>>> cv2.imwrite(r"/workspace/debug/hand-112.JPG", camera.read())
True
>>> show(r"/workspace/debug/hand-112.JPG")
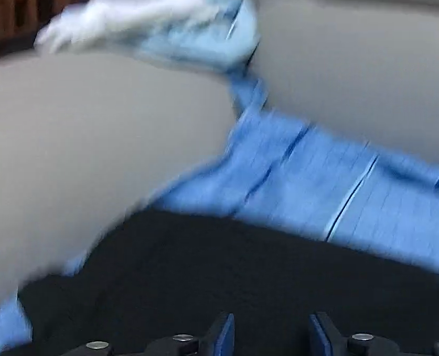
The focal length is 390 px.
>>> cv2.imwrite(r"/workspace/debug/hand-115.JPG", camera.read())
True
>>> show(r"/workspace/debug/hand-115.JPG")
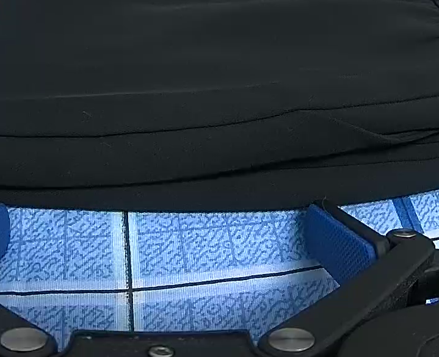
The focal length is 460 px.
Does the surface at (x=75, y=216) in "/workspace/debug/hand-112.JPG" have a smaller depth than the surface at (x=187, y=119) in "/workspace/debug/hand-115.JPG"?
No
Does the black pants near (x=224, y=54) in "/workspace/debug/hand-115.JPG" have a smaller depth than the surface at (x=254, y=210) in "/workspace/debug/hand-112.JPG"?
Yes
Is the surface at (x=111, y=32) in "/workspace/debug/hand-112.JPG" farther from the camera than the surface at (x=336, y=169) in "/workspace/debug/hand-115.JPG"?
Yes
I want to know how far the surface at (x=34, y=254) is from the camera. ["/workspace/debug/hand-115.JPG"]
14.3 cm
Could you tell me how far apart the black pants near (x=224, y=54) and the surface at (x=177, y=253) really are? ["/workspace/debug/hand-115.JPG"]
8.7 cm
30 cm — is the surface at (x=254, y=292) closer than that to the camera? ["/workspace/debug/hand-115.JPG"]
Yes
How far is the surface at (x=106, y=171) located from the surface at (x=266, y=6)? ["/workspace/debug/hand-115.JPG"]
12.5 cm
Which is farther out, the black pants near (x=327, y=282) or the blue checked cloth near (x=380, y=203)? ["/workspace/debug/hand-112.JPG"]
The blue checked cloth
